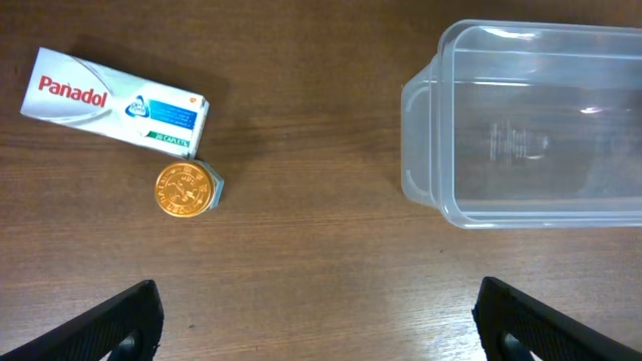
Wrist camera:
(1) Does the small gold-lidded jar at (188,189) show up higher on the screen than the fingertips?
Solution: Yes.
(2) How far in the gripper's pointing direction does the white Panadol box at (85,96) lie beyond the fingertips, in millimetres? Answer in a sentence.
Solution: Along the tool axis, the white Panadol box at (85,96) sits beyond the tool tip by 171 millimetres.
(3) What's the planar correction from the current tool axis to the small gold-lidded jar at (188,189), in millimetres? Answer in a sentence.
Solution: The alignment correction needed for the small gold-lidded jar at (188,189) in the gripper frame is 93 millimetres left and 32 millimetres down.
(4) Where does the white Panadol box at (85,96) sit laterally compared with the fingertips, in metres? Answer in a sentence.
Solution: For the fingers to line up with the white Panadol box at (85,96), the hand should shift 0.175 metres left.
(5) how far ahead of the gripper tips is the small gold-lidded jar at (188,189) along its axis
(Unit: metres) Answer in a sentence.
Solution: Along where the gripper points, the separation between its tips and the small gold-lidded jar at (188,189) is 0.129 metres.
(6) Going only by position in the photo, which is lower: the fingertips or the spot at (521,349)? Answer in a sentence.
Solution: In the photo, the spot at (521,349) appears lower than the fingertips.
